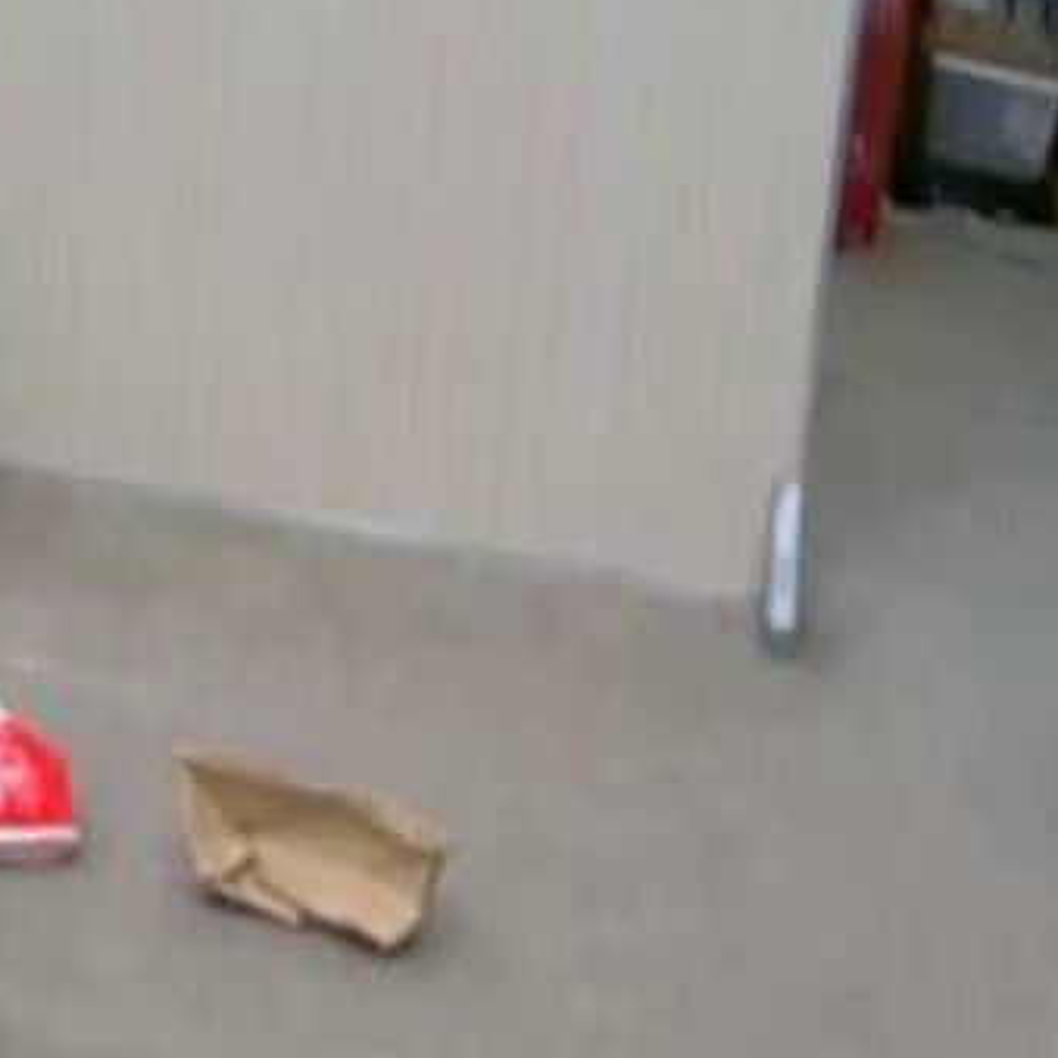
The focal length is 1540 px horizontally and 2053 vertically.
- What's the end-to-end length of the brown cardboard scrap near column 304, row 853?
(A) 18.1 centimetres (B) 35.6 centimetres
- A
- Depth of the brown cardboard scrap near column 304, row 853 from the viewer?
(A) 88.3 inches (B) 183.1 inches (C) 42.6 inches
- C
